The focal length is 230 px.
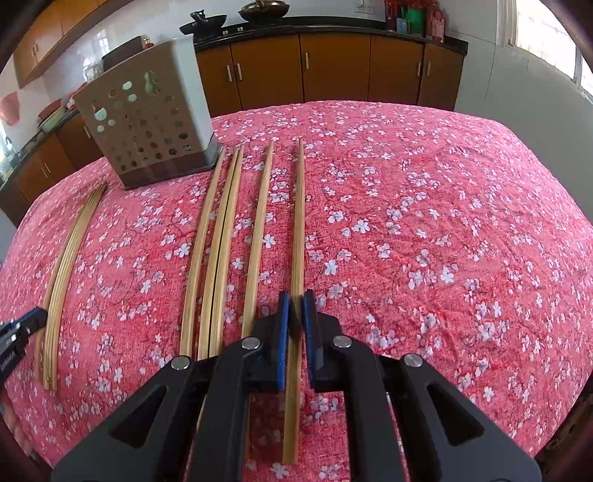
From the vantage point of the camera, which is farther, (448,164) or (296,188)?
(448,164)

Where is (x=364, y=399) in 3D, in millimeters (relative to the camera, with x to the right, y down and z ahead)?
(19, 44, 51)

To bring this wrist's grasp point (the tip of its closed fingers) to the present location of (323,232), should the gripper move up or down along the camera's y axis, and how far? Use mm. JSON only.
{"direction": "up", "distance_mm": 42}

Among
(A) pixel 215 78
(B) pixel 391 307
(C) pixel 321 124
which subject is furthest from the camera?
(A) pixel 215 78

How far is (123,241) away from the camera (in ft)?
0.55

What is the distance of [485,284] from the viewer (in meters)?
0.12

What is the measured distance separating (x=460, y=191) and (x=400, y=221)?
90 millimetres

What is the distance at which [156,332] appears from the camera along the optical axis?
0.12 m

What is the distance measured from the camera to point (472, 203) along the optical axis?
170 mm

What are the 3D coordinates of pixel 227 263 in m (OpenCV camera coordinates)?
(-0.046, 0.015, 0.150)

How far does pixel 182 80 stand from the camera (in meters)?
0.14

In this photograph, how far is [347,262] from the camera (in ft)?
0.47

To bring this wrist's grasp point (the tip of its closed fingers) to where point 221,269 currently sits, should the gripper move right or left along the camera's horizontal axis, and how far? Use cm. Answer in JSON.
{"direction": "left", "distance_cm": 5.0}

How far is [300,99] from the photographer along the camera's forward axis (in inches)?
47.72

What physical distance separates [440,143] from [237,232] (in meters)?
0.28

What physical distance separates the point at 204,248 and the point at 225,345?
0.07m

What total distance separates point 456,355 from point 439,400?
75mm

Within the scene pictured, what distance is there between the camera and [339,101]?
31.9 centimetres

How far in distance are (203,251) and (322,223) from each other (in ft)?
0.29

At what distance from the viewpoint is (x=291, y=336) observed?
0.378 ft

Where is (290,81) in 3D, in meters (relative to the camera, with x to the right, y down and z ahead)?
(-0.034, -0.936, 1.112)

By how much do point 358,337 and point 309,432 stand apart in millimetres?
60

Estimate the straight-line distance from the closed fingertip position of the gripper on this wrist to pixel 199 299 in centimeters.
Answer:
6.4

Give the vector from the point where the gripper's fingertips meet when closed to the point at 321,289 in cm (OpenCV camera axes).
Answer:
(1.4, -0.7, 0.6)

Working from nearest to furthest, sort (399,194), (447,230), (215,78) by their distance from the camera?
(447,230)
(399,194)
(215,78)

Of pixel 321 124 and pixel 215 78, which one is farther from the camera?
pixel 215 78

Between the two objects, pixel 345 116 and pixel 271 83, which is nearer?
pixel 345 116
